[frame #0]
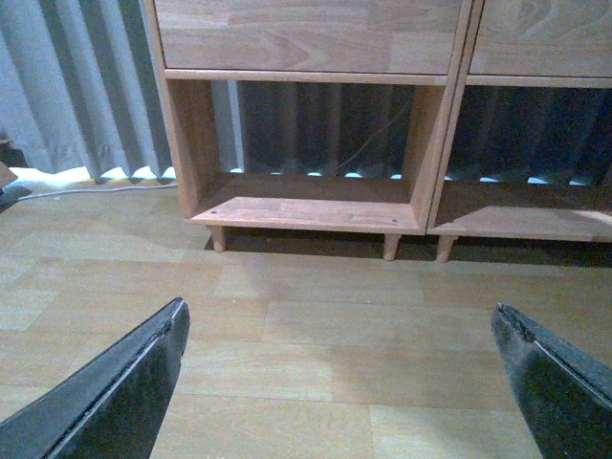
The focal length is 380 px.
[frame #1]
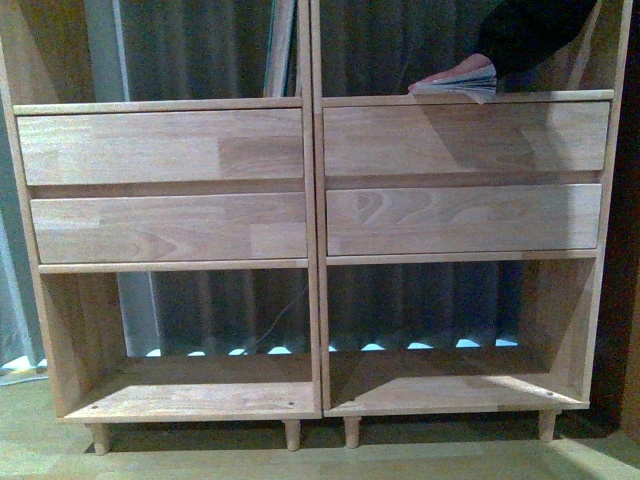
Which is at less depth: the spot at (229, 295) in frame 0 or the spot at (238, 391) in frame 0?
the spot at (238, 391) in frame 0
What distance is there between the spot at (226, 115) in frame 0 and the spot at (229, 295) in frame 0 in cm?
about 54.9 centimeters
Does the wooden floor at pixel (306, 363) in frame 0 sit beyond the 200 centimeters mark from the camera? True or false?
false
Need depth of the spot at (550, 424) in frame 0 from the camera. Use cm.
about 8.2 centimeters
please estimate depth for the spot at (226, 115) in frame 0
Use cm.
about 113.2 centimeters
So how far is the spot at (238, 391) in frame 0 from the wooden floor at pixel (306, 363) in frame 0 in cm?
about 14.0 centimeters
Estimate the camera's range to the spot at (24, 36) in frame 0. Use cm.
about 108.6 centimeters
